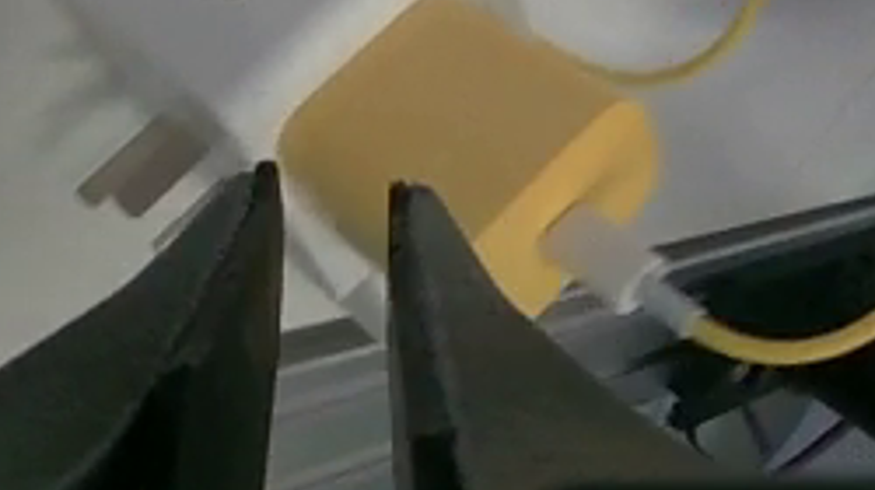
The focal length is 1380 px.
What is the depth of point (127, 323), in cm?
10.1
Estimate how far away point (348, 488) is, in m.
0.401
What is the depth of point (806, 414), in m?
0.634
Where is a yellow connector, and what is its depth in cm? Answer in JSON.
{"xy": [467, 106], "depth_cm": 20.7}
